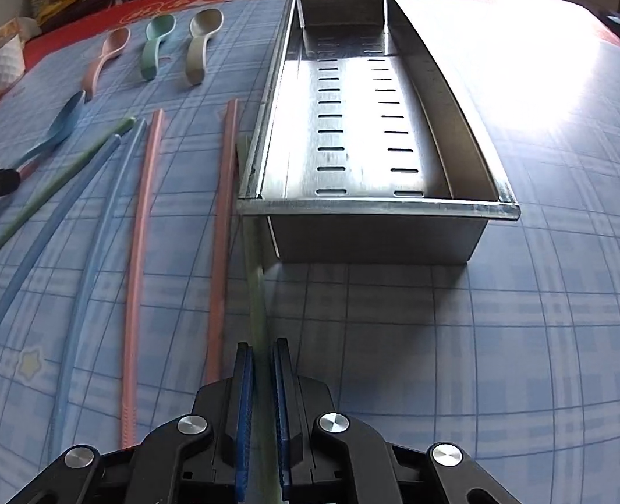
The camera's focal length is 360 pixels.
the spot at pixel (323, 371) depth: 12 centimeters
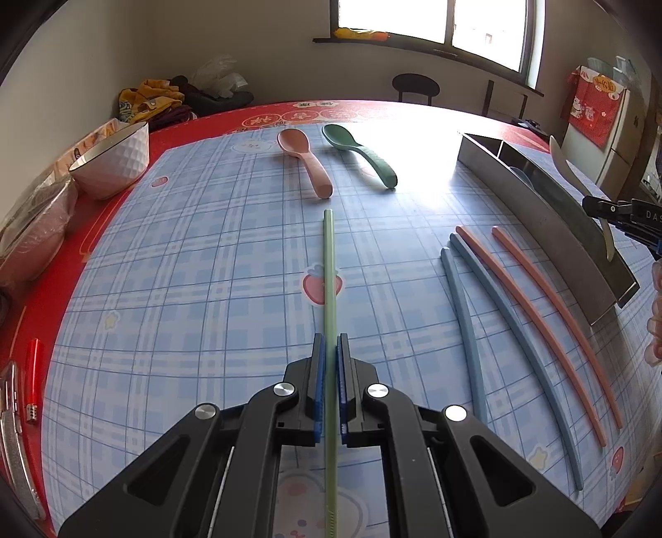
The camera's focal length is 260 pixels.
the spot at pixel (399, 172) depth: 25 centimeters
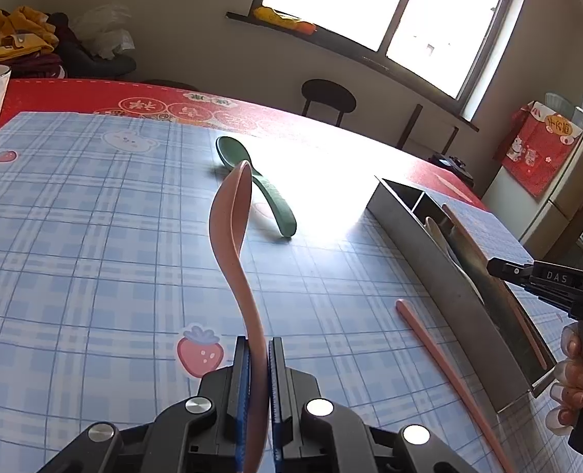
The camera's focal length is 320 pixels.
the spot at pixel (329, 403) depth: 8 centimeters
